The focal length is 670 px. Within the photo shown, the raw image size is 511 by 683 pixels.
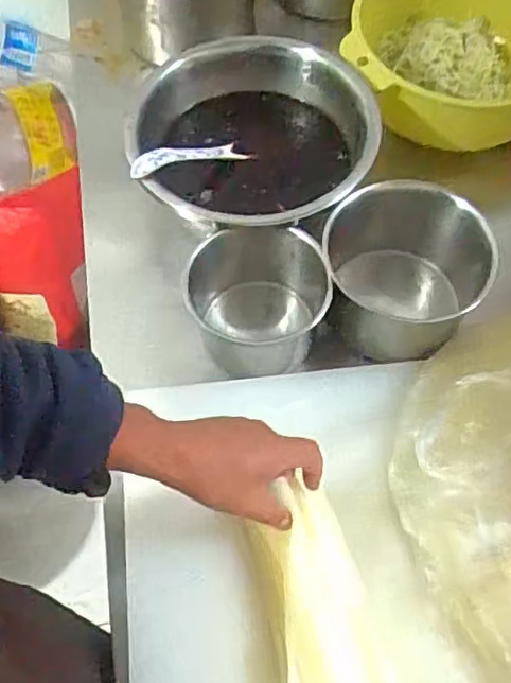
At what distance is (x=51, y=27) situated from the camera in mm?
1086

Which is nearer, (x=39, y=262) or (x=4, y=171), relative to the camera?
(x=4, y=171)

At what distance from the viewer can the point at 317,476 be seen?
0.573m

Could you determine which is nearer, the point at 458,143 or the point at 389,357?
the point at 389,357

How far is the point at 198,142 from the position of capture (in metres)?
0.754

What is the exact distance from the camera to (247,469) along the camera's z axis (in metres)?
0.502

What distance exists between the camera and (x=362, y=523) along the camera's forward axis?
603 millimetres

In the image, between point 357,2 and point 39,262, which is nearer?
point 357,2

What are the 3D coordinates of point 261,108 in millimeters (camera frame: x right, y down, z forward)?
(7, -266, 777)

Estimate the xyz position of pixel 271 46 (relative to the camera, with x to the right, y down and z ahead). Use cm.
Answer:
(1.8, -33.2, 76.8)

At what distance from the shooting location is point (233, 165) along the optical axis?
2.454 ft

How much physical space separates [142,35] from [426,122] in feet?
1.251

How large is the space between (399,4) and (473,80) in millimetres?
152

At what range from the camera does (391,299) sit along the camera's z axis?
2.337 feet

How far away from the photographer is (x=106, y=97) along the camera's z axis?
0.996m

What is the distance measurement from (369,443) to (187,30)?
553 millimetres

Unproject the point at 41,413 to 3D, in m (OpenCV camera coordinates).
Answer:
(-0.137, 0.046, 0.427)

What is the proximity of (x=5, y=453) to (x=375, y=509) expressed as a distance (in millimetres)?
339

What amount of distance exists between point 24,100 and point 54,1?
15.9 cm

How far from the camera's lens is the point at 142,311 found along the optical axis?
86.0 cm

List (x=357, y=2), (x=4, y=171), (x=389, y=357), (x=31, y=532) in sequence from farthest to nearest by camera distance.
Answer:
(x=31, y=532), (x=4, y=171), (x=357, y=2), (x=389, y=357)

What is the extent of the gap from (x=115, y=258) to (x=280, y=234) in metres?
0.340

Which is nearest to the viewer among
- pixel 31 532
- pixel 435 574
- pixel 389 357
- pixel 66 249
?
pixel 435 574
